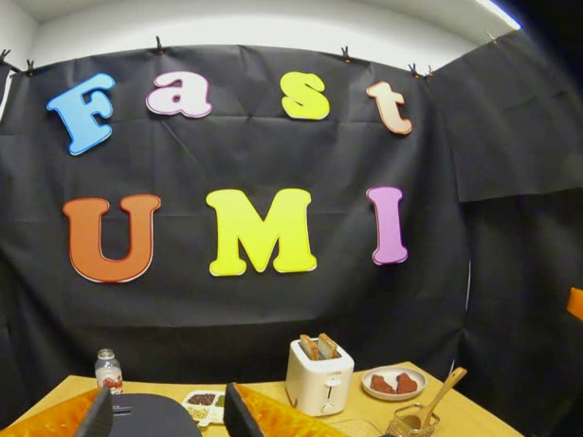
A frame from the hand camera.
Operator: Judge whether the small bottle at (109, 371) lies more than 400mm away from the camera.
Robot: yep
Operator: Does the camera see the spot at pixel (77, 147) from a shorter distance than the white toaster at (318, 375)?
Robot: nope
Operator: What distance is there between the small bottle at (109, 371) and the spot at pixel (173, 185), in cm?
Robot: 66.5cm
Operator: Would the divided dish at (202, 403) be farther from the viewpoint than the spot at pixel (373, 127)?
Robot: nope
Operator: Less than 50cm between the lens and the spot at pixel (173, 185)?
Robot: nope
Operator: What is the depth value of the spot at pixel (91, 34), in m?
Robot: Its depth is about 0.957m.
